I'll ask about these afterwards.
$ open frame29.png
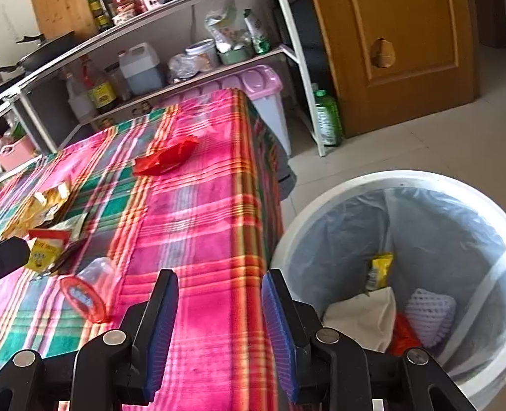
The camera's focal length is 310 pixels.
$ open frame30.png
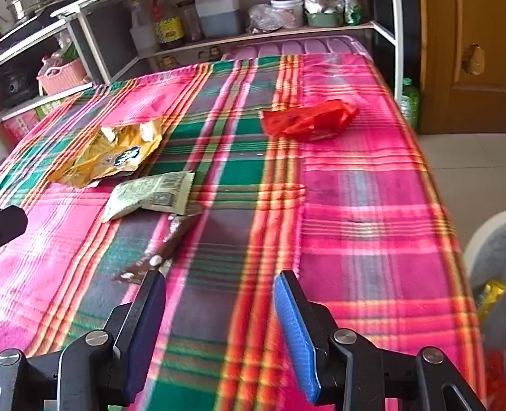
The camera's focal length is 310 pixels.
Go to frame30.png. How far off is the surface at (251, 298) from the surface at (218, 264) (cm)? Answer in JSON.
{"result_cm": 3.5}
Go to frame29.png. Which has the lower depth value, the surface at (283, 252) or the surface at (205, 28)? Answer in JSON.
{"result": "surface at (283, 252)"}
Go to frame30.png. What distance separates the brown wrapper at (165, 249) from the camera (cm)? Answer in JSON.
{"result_cm": 20.5}
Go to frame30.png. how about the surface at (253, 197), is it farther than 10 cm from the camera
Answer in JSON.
{"result": true}
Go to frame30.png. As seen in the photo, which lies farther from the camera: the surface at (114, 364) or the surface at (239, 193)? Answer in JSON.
{"result": "surface at (239, 193)"}
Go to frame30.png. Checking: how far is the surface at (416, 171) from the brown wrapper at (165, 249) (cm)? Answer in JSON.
{"result_cm": 20.3}
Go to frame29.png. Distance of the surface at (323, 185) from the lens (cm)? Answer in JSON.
{"result_cm": 107.0}
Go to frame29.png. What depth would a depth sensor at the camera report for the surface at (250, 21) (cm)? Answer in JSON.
{"result_cm": 107.9}
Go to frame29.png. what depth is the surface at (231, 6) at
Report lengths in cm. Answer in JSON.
{"result_cm": 101.7}
